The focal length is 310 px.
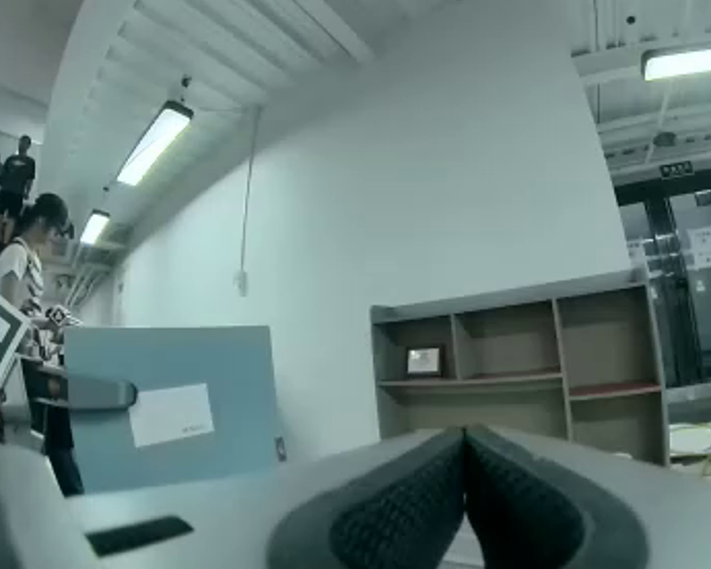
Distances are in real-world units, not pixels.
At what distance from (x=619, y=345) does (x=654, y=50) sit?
154.1cm

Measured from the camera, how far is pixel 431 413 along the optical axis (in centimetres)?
101.5

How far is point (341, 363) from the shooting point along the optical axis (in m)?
1.334

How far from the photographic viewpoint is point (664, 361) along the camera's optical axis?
2209mm

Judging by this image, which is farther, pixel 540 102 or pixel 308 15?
pixel 308 15

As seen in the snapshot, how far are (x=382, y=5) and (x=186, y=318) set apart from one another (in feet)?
7.782

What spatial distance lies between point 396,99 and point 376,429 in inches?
56.38

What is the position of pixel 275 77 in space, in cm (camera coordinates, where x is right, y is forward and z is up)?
(-58.9, 185.6, 129.9)

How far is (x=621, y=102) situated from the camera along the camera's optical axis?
5.078ft

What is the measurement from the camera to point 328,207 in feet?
4.879

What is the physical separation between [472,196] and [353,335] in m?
0.726

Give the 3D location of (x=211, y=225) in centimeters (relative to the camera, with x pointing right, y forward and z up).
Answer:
(-103.6, 225.2, 40.1)

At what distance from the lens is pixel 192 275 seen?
7.708ft

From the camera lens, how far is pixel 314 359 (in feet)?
4.735

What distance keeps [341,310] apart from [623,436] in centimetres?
113.6

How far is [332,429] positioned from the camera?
1.339 meters

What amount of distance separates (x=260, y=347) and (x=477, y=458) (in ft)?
1.068

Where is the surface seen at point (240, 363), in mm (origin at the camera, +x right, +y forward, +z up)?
(-134, 365, -89)

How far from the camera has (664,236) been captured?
2302 millimetres

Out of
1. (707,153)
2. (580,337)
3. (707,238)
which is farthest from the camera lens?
(707,238)

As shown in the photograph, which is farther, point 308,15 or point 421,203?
point 308,15

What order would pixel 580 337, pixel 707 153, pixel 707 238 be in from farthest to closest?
pixel 707 238 > pixel 707 153 > pixel 580 337

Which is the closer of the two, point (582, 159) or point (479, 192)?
point (582, 159)
